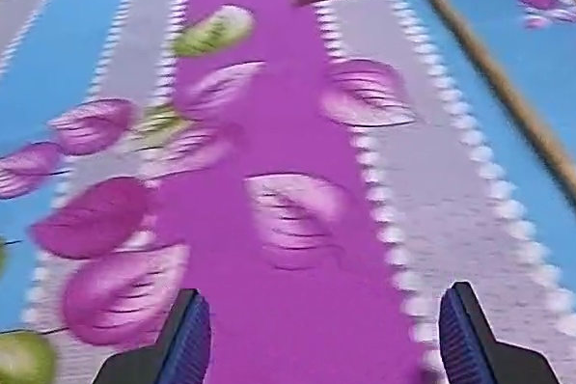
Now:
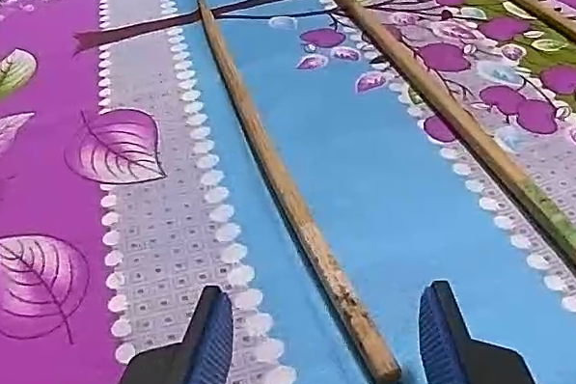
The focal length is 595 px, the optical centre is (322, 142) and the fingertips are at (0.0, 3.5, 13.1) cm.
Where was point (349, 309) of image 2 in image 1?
out of view
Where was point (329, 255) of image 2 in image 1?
out of view
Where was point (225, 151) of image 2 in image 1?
[473, 99]
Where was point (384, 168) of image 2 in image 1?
out of view
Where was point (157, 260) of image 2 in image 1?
[422, 195]
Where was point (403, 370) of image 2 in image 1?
out of view
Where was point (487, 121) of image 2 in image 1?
out of view
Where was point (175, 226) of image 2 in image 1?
[434, 165]
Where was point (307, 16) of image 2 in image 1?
out of view
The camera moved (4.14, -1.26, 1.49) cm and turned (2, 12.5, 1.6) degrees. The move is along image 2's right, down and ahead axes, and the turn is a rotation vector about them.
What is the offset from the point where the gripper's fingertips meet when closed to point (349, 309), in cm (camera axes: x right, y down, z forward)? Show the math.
Same point in image 1: out of view, so can't triangulate
Depth ≈ 14.6 cm
Right of the camera = (x - centre x) × depth / focal length = (349 - 322) × 14.6 / 595 = 0.7 cm
Down from the camera = (y - centre y) × depth / focal length = (309 - 142) × 14.6 / 595 = 4.1 cm
From the fingertips = (right, down, depth) - fingertips = (0.7, 4.1, 14.6) - (0.0, 3.5, 13.1) = (0.7, 0.6, 1.5) cm
Would closing now pinch that exact spot? maybe
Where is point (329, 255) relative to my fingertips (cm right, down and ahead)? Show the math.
Same point in image 1: out of view, so can't triangulate
Depth ≈ 16.2 cm
Right of the camera = (x - centre x) × depth / focal length = (329 - 322) × 16.2 / 595 = 0.2 cm
Down from the camera = (y - centre y) × depth / focal length = (255 - 142) × 16.2 / 595 = 3.1 cm
From the fingertips = (right, down, depth) - fingertips = (0.2, 3.1, 16.2) - (0.0, 3.5, 13.1) = (0.2, -0.4, 3.1) cm
Would closing now pinch that exact spot? no
